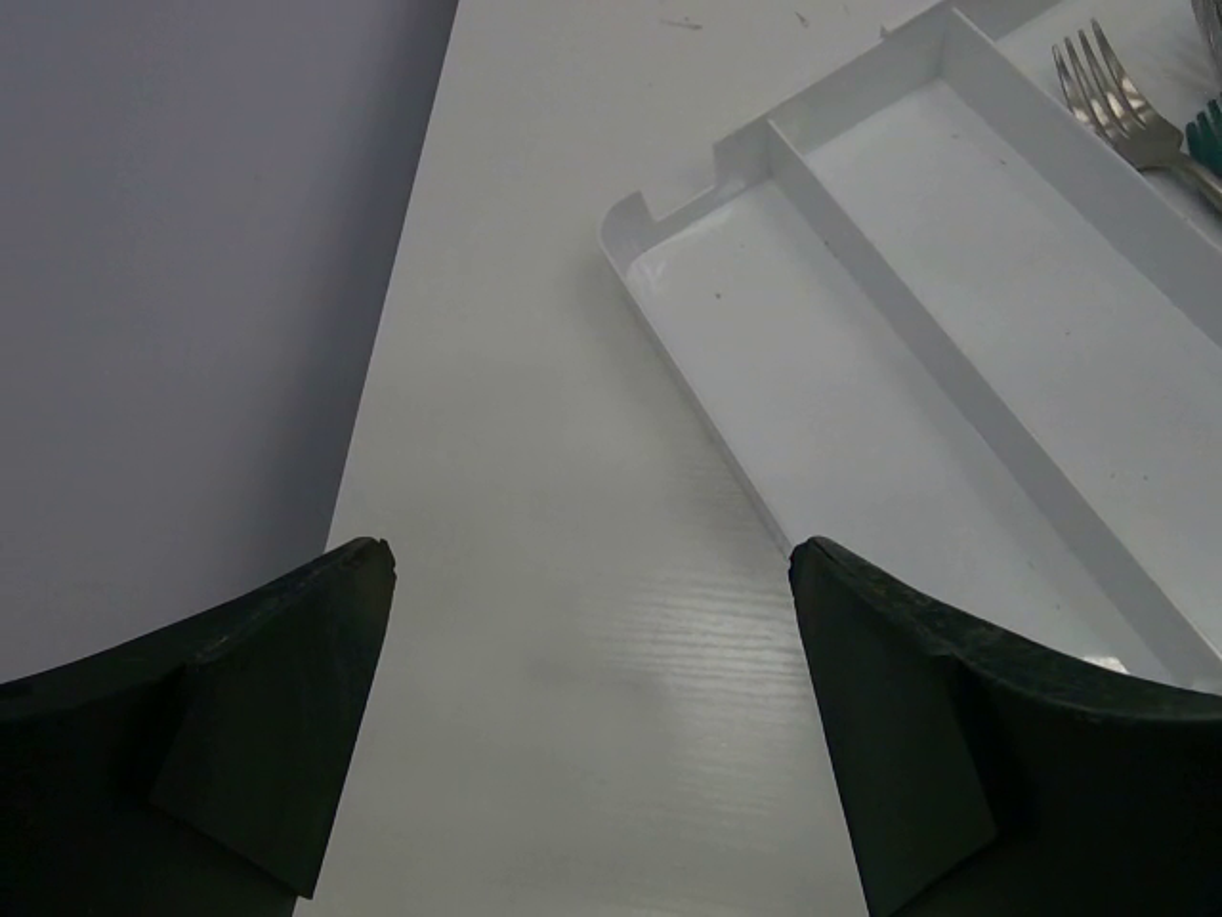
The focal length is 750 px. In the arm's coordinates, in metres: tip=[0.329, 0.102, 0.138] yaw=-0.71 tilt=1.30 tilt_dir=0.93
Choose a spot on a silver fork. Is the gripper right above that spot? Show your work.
Silver fork: pixel (1104, 100)
Spot straight below the gripper: (691, 647)
Error right in the picture: about 0.169 m
Error up in the picture: about 0.191 m
Picture right, in the arm's axes = (cos(yaw), sin(yaw)) = (cos(-0.71), sin(-0.71)) = (0.758, -0.652)
Picture up, in the arm's axes = (-sin(yaw), cos(yaw)) = (0.652, 0.758)
Move = error right * picture right + error up * picture up = 0.169 * (0.758, -0.652) + 0.191 * (0.652, 0.758) = (0.253, 0.035) m
New position = tip + move = (0.329, 0.102) + (0.253, 0.035) = (0.582, 0.137) m
Length of the move = sqrt(0.253^2 + 0.035^2) = 0.255 m
Lined up (within 0.02 m)? 0.255 >= 0.02, so no
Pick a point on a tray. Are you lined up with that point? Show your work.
Tray: pixel (863, 367)
Spot straight below the gripper: (691, 647)
Error right in the picture: about 0.069 m
Error up in the picture: about 0.096 m
Picture right, in the arm's axes = (cos(yaw), sin(yaw)) = (cos(-0.71), sin(-0.71)) = (0.758, -0.652)
Picture up, in the arm's axes = (-sin(yaw), cos(yaw)) = (0.652, 0.758)
Move = error right * picture right + error up * picture up = 0.069 * (0.758, -0.652) + 0.096 * (0.652, 0.758) = (0.115, 0.028) m
New position = tip + move = (0.329, 0.102) + (0.115, 0.028) = (0.444, 0.130) m
Length of the move = sqrt(0.115^2 + 0.028^2) = 0.118 m
Lined up (within 0.02 m)? 0.118 >= 0.02, so no
